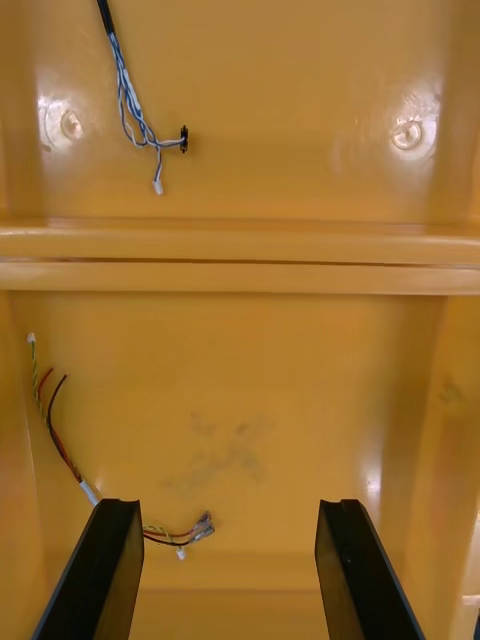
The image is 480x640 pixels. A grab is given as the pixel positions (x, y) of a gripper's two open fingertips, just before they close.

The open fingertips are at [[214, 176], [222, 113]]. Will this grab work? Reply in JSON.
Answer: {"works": false, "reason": "misses"}

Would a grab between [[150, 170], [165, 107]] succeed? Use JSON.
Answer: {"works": true}

